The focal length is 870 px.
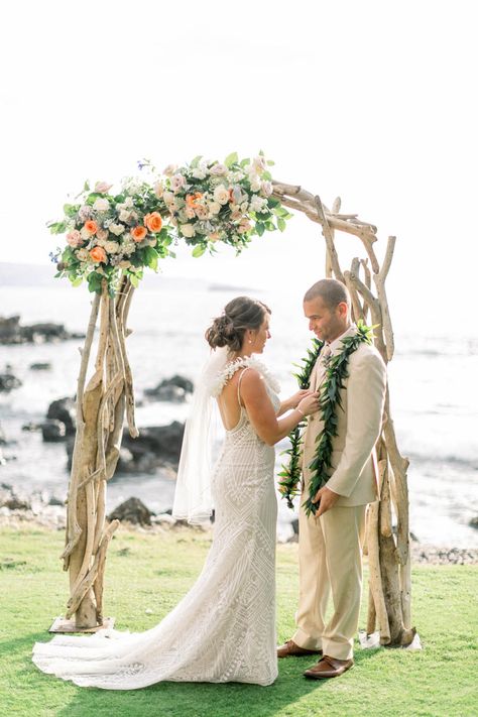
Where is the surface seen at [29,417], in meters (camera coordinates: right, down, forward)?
(-6.00, 1.71, 24.86)

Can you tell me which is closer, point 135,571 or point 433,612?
point 433,612

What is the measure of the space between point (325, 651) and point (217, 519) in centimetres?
91

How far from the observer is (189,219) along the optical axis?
5.08m

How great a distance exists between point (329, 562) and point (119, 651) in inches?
48.9

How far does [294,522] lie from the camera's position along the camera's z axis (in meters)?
11.6

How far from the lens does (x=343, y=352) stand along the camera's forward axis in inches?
175

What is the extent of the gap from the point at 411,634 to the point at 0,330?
158 feet

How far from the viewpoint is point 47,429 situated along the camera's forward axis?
67.4 ft

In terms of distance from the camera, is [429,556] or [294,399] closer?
[294,399]

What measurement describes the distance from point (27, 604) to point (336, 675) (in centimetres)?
236

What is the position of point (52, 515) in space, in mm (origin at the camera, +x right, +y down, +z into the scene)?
(-2404, 2033, 11195)

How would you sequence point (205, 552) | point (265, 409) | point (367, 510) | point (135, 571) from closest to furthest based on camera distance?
point (265, 409) → point (367, 510) → point (135, 571) → point (205, 552)

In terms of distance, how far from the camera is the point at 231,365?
442 cm

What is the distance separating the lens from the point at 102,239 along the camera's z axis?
5074 millimetres

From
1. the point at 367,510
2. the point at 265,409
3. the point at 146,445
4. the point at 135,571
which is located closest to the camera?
the point at 265,409

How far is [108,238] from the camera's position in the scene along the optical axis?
513 centimetres

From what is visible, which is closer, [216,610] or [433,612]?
[216,610]

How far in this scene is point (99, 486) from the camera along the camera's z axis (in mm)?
5449

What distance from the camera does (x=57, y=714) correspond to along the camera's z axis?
4125 mm

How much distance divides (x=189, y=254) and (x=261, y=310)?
3.54ft

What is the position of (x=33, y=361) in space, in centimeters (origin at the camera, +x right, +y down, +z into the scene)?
(-1036, 15, 4372)

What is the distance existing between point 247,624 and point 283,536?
719 centimetres
